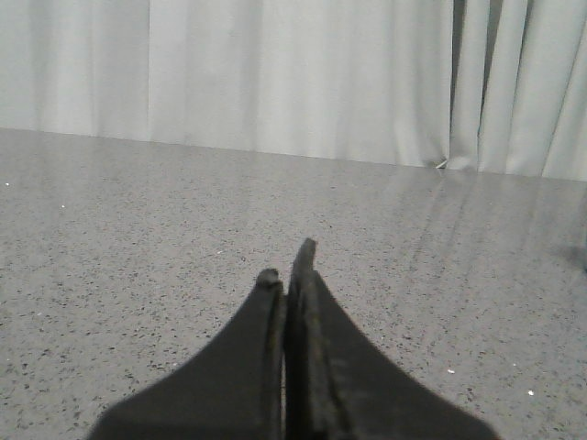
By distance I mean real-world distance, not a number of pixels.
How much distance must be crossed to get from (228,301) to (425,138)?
57.7 centimetres

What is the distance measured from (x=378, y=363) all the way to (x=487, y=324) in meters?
0.284

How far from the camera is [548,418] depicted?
0.787ft

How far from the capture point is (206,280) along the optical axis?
345 mm

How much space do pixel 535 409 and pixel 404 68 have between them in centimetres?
60.8

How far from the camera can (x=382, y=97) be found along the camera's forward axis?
30.26 inches

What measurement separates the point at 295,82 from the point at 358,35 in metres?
0.125

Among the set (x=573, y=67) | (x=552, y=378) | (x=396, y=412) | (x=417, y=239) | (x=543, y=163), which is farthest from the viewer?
(x=543, y=163)

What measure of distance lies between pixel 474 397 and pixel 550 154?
0.692 metres

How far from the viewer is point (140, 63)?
0.742 metres

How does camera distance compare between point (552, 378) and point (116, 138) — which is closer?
point (552, 378)

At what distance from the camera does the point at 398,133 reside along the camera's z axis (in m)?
0.793

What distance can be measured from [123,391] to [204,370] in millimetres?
189

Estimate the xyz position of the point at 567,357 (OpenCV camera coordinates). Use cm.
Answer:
(17.8, 10.2, 29.5)

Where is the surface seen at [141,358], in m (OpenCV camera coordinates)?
(-0.086, 0.090, 0.255)

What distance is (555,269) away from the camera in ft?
1.407

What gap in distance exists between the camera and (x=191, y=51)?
737 millimetres

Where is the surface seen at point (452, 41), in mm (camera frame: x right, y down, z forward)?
(258, -257, 738)

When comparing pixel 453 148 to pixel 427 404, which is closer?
pixel 427 404

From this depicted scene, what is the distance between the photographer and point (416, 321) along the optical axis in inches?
12.53

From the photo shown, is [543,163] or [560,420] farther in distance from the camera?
[543,163]

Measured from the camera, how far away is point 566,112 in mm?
785

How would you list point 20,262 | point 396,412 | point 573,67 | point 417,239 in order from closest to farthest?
1. point 396,412
2. point 20,262
3. point 417,239
4. point 573,67
